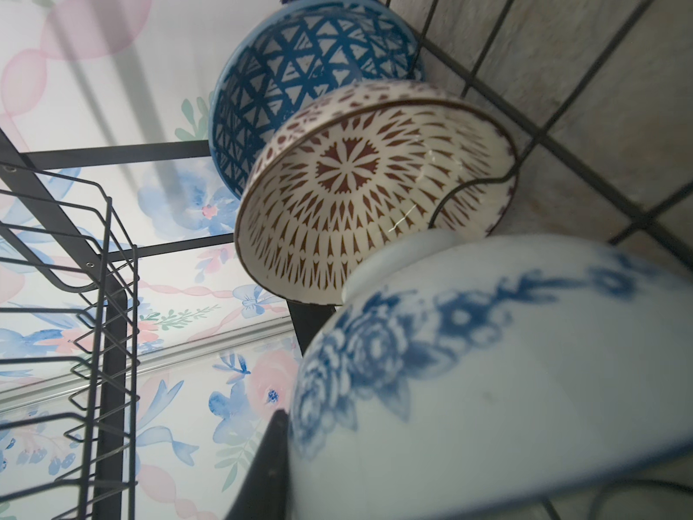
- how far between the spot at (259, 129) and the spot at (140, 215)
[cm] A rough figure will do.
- 24 cm
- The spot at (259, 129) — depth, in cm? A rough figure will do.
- 18 cm
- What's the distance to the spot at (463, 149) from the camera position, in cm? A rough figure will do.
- 13 cm
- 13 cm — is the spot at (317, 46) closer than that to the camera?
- Nope
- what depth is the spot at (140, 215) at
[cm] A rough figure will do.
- 32 cm
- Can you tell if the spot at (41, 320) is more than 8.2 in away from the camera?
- Yep
